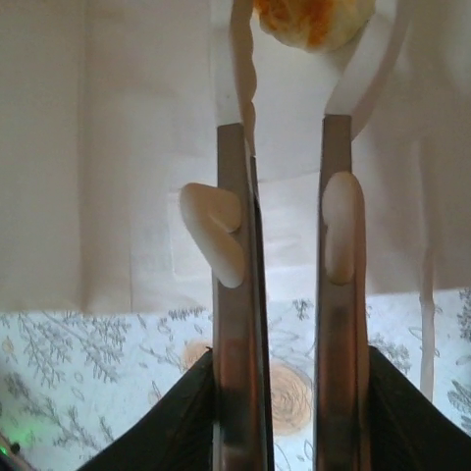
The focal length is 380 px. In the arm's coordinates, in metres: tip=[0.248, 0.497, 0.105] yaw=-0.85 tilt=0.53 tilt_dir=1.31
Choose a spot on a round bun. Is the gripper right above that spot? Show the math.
Round bun: pixel (312, 25)
Spot straight below the gripper: (290, 367)
Error right in the picture: about -0.007 m, after correcting for the viewing angle (in raw pixels, the point is right of the landing spot)
Error up in the picture: about 0.114 m
Picture right, in the arm's axes = (cos(yaw), sin(yaw)) = (cos(-0.85), sin(-0.85)) = (0.660, -0.751)
Picture up, in the arm's axes = (-sin(yaw), cos(yaw)) = (0.751, 0.660)
Move = error right * picture right + error up * picture up = -0.007 * (0.660, -0.751) + 0.114 * (0.751, 0.660) = (0.081, 0.080) m
Target = tip + move = (0.248, 0.497) + (0.081, 0.080) = (0.329, 0.577) m
Distance to move = sqrt(0.081^2 + 0.080^2) = 0.114 m
Lined up (within 0.02 m)? 0.114 >= 0.02, so no
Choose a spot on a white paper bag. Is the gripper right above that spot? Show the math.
White paper bag: pixel (89, 100)
Spot straight below the gripper: (290, 367)
Error right in the picture: about -0.145 m
Error up in the picture: about 0.109 m
Picture right, in the arm's axes = (cos(yaw), sin(yaw)) = (cos(-0.85), sin(-0.85)) = (0.660, -0.751)
Picture up, in the arm's axes = (-sin(yaw), cos(yaw)) = (0.751, 0.660)
Move = error right * picture right + error up * picture up = -0.145 * (0.660, -0.751) + 0.109 * (0.751, 0.660) = (-0.014, 0.181) m
Target = tip + move = (0.248, 0.497) + (-0.014, 0.181) = (0.234, 0.678) m
Distance to move = sqrt((-0.014)^2 + 0.181^2) = 0.182 m
Lined up (within 0.02 m)? 0.182 >= 0.02, so no
